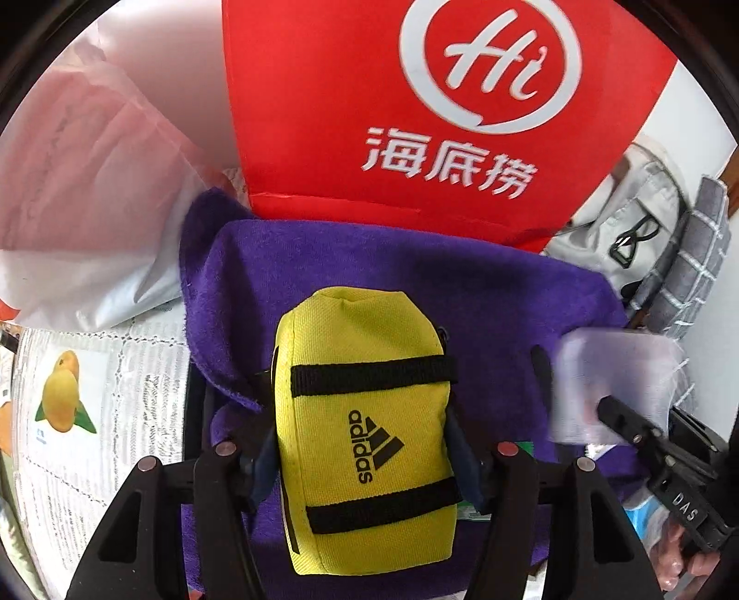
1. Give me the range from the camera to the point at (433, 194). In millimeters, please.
146
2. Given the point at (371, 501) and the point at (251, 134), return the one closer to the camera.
point at (371, 501)
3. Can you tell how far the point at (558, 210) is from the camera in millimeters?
151
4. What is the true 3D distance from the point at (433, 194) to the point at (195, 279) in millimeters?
144
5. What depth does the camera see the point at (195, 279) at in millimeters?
140
